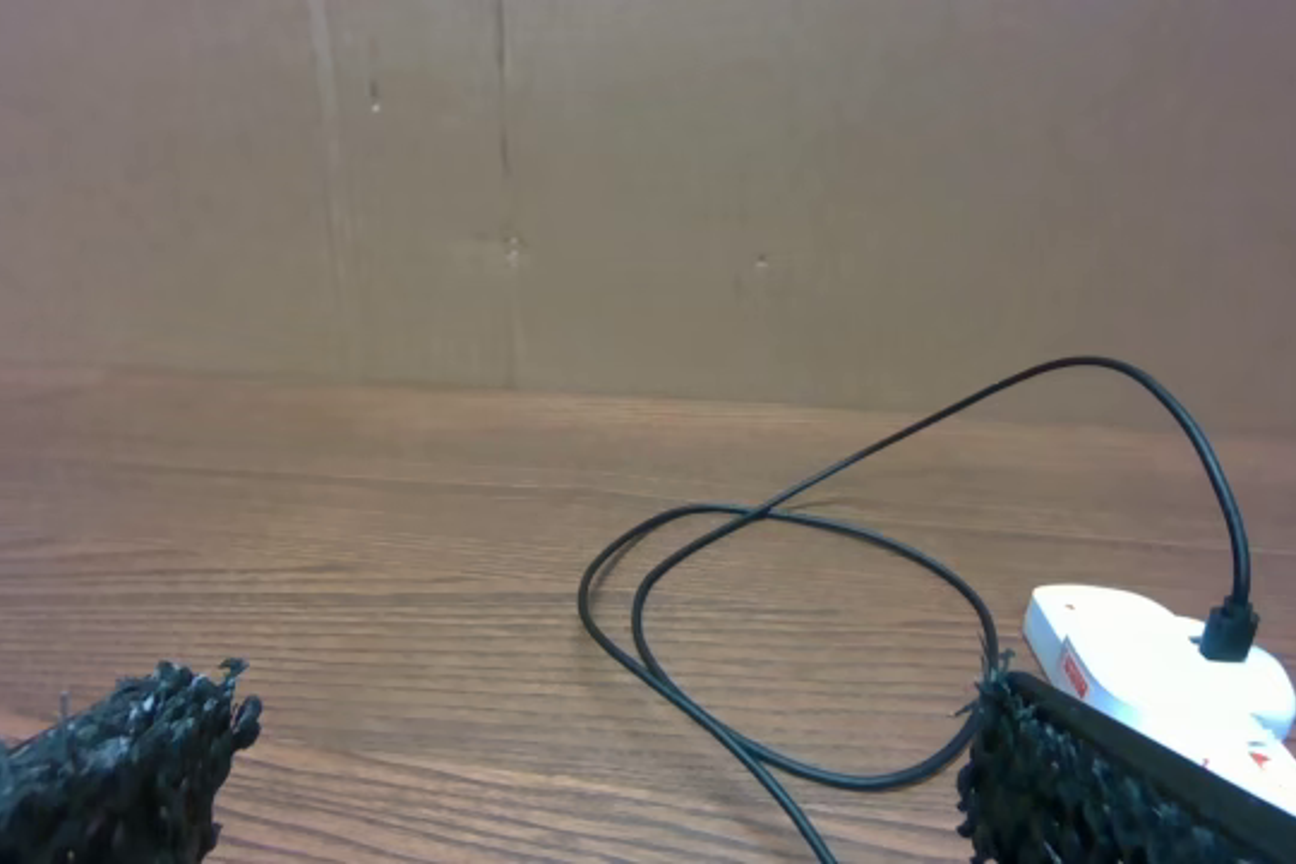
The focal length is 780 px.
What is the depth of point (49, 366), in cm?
70.8
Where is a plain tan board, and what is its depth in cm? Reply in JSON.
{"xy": [90, 205], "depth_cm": 63.4}
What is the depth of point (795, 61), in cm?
51.9
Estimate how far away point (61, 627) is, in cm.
38.7
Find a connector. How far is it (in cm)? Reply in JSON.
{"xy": [1230, 622], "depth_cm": 28.4}
